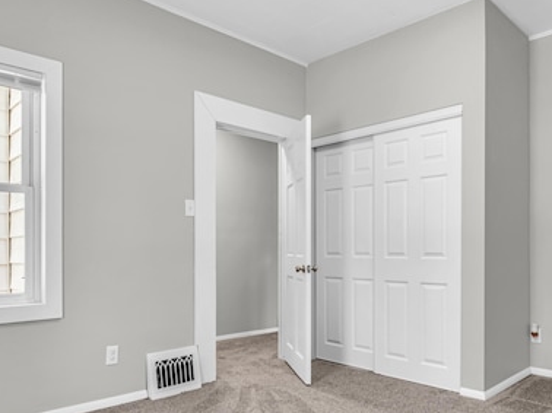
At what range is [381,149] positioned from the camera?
3.83 metres

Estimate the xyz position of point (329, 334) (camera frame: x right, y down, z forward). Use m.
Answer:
(0.49, 1.18, 4.18)

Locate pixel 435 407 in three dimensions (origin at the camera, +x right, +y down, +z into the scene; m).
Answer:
(1.03, 1.30, 2.84)

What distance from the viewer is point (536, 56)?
3781 mm

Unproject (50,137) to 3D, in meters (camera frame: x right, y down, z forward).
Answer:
(-1.31, -0.38, 2.94)

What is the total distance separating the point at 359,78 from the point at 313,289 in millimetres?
1887

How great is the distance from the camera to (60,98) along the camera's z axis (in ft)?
9.87

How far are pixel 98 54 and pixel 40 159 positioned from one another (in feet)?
2.55

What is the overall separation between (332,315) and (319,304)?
0.19 m

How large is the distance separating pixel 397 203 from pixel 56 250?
2.42 meters

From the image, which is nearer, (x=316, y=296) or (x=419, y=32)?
(x=419, y=32)

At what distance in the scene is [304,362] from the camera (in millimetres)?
3479

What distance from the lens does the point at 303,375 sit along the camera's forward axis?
3.49 m

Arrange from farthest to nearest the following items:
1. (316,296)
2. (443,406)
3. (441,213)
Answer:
(316,296)
(441,213)
(443,406)

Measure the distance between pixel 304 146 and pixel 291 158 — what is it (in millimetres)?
452

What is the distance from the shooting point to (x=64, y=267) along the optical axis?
291 centimetres

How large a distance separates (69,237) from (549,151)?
3529mm

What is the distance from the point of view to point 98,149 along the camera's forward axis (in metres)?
3.13

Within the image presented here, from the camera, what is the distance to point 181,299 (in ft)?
11.2

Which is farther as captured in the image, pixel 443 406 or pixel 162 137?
pixel 162 137

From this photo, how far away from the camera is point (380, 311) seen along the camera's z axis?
12.2ft

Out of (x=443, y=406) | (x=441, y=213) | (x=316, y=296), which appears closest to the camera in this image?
(x=443, y=406)
